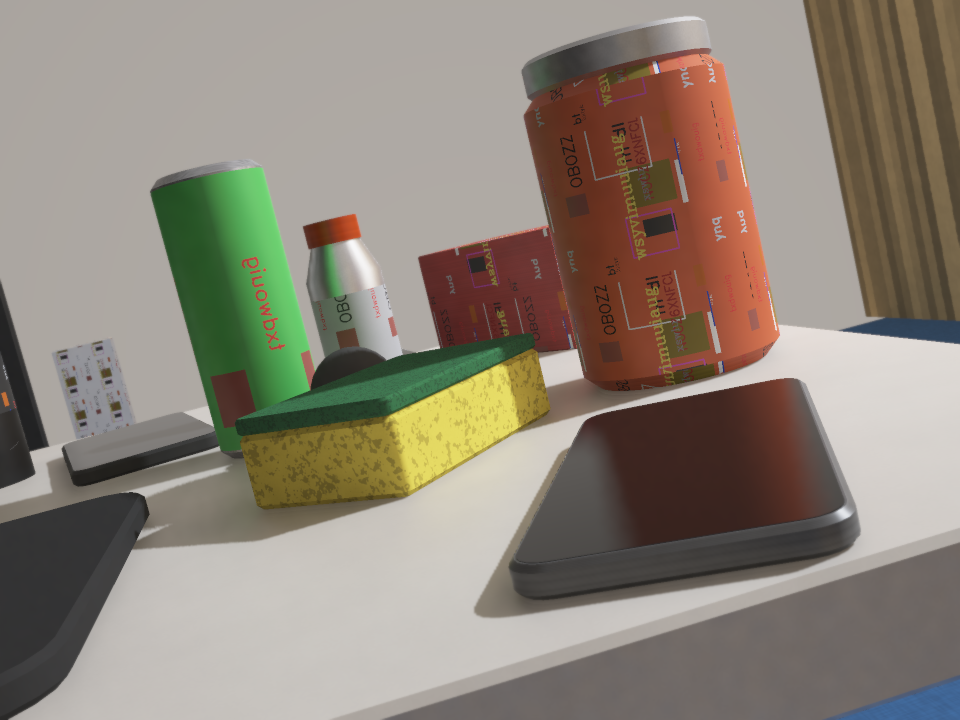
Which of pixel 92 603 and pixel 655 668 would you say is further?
pixel 92 603

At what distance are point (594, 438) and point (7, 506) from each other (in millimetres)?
342

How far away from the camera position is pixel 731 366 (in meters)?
0.439

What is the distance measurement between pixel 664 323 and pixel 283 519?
165mm

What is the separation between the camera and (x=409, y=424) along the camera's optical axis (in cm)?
36.1

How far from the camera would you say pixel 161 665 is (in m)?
0.251

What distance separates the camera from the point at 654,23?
1.387 feet

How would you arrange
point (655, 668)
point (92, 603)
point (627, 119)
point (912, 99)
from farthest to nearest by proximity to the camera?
point (912, 99), point (627, 119), point (92, 603), point (655, 668)

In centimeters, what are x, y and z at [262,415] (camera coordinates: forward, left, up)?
(38.3, 7.5, -1.9)

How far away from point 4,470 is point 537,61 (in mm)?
385

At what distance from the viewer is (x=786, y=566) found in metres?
0.219

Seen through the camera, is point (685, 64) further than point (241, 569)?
Yes

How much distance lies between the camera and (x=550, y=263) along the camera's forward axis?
24.22 inches

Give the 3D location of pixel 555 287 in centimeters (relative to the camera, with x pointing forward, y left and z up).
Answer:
(61.7, -4.2, 4.0)

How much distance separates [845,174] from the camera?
5491 mm

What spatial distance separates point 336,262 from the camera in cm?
59.6

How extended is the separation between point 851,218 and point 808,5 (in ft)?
3.481
